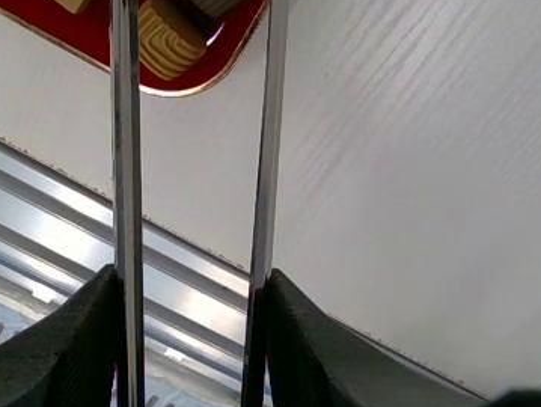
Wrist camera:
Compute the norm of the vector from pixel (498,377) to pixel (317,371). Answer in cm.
27.9 cm
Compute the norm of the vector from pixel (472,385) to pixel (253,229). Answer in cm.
15.4 cm
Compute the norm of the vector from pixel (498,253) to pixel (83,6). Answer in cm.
21.3 cm
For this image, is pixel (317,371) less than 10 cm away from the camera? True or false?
true
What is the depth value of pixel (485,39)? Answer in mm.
236 mm
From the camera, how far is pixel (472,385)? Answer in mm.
332 mm
